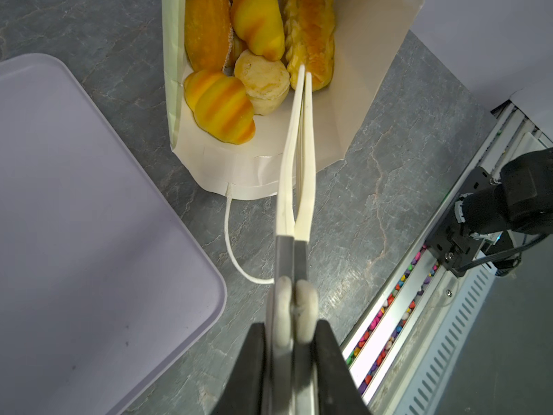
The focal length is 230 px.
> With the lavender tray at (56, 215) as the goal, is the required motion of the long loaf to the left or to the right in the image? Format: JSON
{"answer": "left"}
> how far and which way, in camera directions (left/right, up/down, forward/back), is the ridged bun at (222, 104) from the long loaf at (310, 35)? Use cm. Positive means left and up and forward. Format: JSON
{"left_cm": 10.1, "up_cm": -9.9, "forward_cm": -4.2}
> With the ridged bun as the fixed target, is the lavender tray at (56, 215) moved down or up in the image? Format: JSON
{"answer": "up"}
